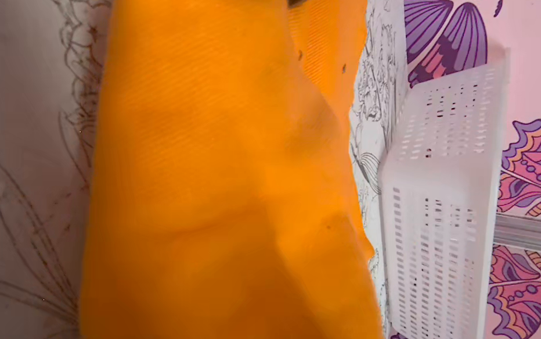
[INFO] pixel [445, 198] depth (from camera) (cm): 43.4
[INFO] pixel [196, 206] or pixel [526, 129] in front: pixel [196, 206]
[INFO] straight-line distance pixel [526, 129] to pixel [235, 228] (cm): 63.6
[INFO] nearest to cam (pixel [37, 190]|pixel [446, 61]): pixel [37, 190]
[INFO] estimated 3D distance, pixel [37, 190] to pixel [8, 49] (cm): 3.6
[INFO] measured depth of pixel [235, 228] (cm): 9.9
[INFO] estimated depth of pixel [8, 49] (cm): 8.7
